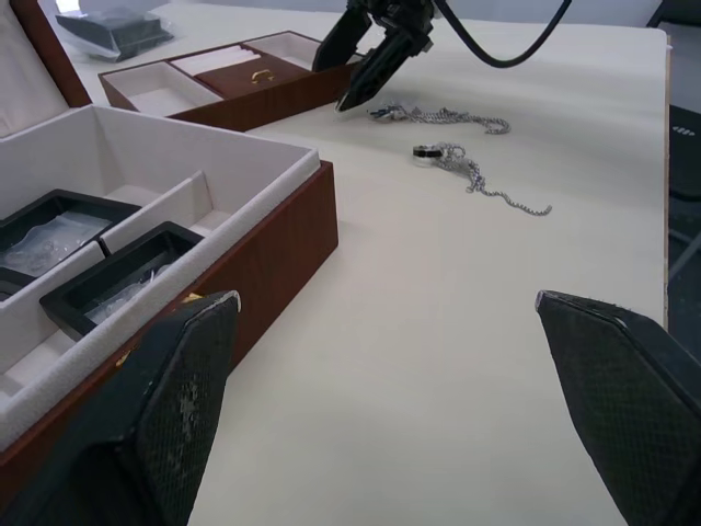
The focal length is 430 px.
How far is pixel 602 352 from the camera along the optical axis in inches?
2.92

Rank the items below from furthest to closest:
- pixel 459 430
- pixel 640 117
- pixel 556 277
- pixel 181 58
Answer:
1. pixel 181 58
2. pixel 640 117
3. pixel 556 277
4. pixel 459 430

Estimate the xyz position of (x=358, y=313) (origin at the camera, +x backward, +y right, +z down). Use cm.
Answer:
(-19.8, 0.4, 2.4)

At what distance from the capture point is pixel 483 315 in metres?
0.192

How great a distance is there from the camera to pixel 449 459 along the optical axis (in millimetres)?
144

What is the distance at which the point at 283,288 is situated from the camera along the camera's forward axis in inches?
7.71

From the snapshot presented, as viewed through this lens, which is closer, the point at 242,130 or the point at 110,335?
the point at 110,335

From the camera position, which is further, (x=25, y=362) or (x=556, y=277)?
(x=556, y=277)

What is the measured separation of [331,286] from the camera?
212 mm

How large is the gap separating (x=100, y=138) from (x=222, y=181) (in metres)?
0.092

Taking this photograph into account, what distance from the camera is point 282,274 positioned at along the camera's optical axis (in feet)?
0.629

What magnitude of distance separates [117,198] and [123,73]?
199 mm

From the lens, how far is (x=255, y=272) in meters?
0.173

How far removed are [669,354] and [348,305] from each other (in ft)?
0.478

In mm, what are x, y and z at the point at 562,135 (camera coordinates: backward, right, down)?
(-321, 159, -94)

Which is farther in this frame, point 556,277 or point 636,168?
point 636,168

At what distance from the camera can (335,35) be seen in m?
0.362

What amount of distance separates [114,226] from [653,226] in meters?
0.280

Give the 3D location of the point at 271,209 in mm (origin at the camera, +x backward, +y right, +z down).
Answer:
(-176, -32, -21)

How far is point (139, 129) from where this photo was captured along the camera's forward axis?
0.803ft

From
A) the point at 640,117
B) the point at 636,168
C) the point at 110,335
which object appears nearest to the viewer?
the point at 110,335

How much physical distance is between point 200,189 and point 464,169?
6.61 inches

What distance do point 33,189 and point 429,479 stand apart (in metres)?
0.251
